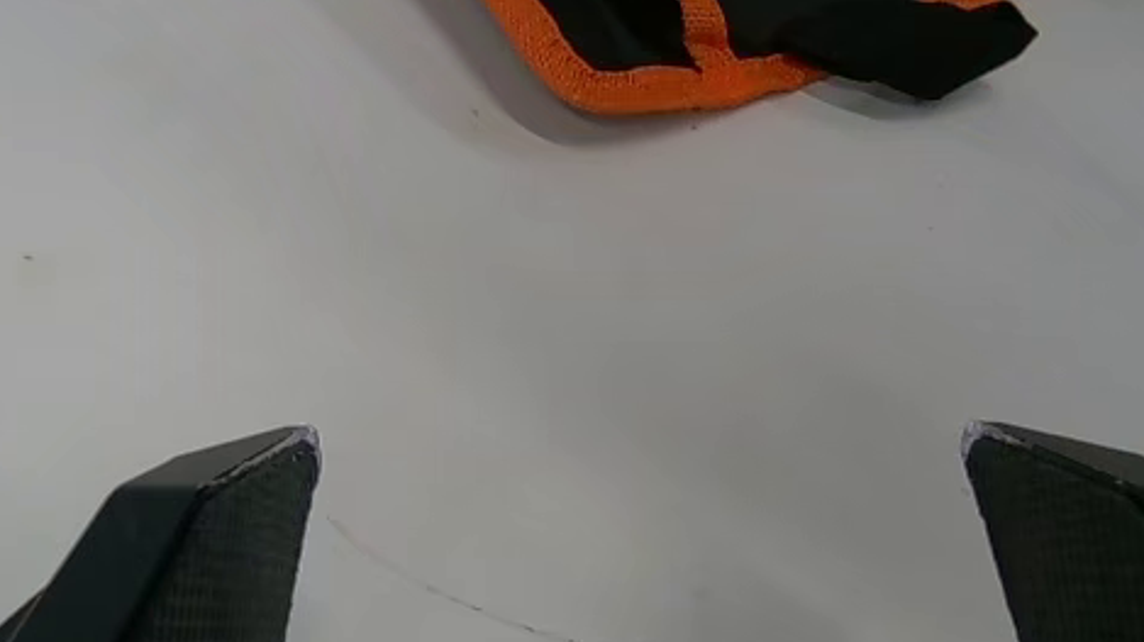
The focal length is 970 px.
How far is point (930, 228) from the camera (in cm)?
19.5
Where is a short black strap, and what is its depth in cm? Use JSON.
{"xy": [918, 47], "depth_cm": 20.8}
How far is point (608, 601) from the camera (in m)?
0.14
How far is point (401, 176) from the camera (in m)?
0.19
